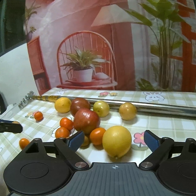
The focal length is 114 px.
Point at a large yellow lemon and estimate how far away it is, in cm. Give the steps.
Position in the image: (117, 141)
Edge pixels: (104, 150), (130, 132)
Size in the image = √((130 - 104)² + (150 - 132)²) = 32 px
Actual size ≈ 5.6 cm
Depth = focal length × actual size / size in the image = 114 × 5.6 / 32 = 19.9 cm
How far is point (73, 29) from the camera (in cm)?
54.6
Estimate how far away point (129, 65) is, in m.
0.612
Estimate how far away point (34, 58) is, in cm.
69.0
